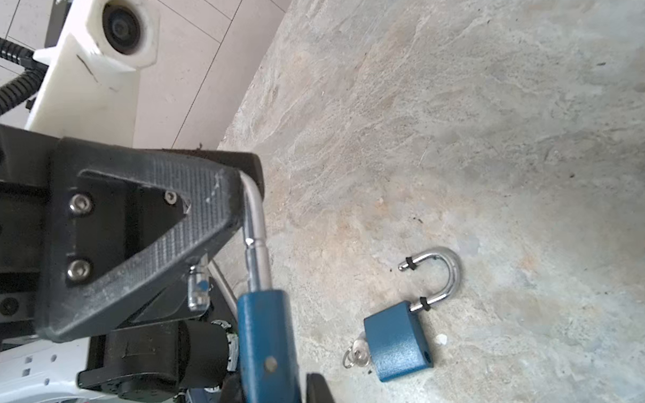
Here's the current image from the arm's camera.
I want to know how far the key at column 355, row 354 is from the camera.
About 303 mm

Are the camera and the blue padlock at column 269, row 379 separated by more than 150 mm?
No

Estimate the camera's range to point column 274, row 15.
About 585 mm

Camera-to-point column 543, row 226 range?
About 251 mm

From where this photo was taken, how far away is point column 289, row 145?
About 438 mm

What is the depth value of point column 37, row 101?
About 134 mm

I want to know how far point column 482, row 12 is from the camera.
About 320 mm

